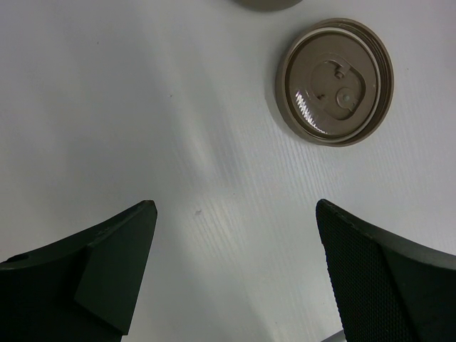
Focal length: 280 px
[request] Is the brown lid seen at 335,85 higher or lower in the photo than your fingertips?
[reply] higher
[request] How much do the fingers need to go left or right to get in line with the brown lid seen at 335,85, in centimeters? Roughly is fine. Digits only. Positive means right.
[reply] 10
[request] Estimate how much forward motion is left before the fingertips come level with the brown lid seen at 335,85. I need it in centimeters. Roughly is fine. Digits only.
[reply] 16
